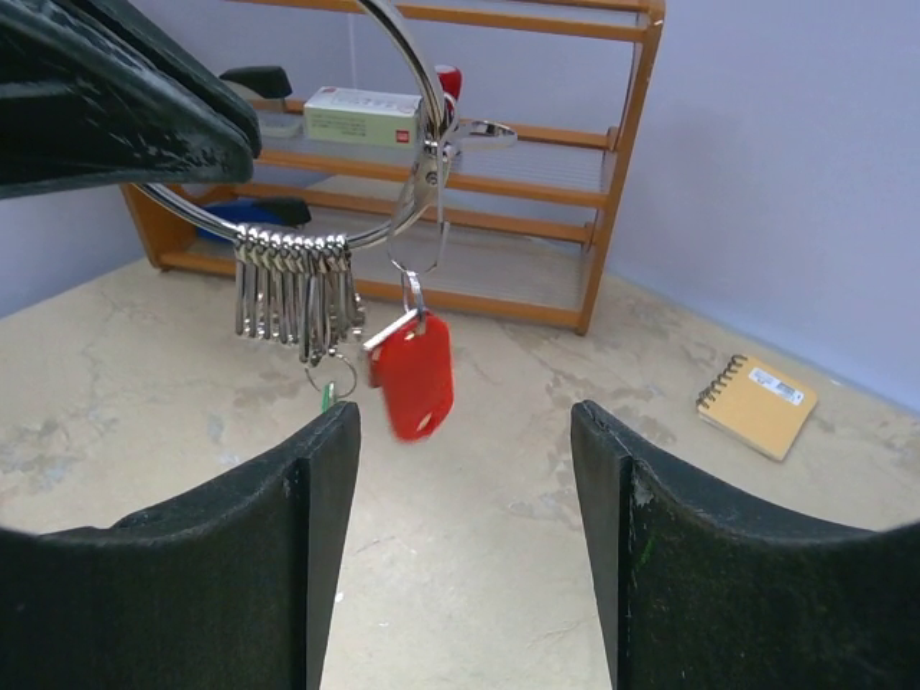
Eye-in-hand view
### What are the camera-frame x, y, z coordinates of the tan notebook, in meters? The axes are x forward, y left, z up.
(0.528, -0.266, -0.046)

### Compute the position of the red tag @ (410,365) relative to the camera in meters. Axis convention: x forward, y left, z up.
(0.146, 0.015, -0.003)

